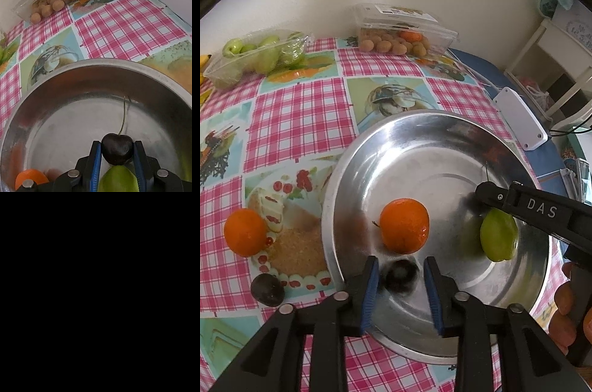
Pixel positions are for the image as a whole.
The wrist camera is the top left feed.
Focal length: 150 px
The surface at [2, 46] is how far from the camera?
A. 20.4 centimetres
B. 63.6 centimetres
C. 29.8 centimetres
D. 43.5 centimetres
C. 29.8 centimetres
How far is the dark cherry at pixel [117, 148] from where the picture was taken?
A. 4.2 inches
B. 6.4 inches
A. 4.2 inches
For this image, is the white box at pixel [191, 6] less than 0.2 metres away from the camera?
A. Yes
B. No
A. Yes
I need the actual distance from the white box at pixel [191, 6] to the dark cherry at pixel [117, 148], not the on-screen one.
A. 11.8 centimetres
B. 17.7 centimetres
B. 17.7 centimetres
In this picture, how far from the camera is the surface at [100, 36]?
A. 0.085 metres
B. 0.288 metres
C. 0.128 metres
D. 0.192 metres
D. 0.192 metres
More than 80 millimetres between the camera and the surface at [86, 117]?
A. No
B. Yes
B. Yes
